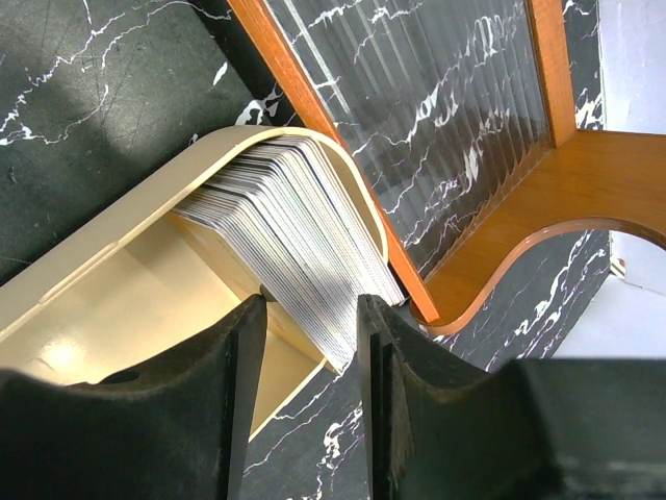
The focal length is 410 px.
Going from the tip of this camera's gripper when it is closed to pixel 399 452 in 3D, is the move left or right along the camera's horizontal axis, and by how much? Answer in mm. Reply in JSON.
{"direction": "right", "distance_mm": 19}

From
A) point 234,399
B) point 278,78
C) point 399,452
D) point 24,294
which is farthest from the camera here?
point 278,78

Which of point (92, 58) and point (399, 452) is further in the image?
point (92, 58)

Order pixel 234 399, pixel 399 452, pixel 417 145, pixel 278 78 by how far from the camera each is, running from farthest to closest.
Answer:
1. pixel 417 145
2. pixel 278 78
3. pixel 234 399
4. pixel 399 452

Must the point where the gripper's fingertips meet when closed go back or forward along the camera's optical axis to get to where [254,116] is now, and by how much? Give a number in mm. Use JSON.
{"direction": "forward", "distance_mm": 25}

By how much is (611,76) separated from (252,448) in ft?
1.37

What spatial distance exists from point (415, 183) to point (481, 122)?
0.07m

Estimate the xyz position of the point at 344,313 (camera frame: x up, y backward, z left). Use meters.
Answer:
(-0.024, -0.166, -0.005)

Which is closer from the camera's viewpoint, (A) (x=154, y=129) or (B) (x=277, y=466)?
(A) (x=154, y=129)

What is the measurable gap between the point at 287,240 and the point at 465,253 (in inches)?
6.84

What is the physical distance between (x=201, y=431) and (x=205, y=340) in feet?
0.11

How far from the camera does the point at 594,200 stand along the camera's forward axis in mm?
252

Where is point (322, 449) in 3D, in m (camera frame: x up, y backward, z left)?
(-0.130, -0.271, 0.008)

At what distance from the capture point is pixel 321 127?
165 millimetres

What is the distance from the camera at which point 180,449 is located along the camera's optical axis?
6.1 cm

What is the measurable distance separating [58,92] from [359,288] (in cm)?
12.5

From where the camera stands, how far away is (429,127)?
0.24 metres

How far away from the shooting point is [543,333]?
44.3 cm

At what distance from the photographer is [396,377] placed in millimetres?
73

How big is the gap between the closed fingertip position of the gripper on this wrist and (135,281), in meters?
0.07

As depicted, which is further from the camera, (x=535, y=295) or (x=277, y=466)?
(x=535, y=295)

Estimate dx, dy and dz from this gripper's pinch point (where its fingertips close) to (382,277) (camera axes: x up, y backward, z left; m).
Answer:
(0.007, -0.022, -0.028)

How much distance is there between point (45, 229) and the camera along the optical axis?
0.463 ft

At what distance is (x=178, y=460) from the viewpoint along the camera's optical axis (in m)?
0.06

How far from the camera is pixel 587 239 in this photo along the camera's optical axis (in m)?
0.44

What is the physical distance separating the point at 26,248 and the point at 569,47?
0.37 meters

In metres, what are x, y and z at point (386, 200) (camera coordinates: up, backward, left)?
(0.031, -0.237, -0.030)
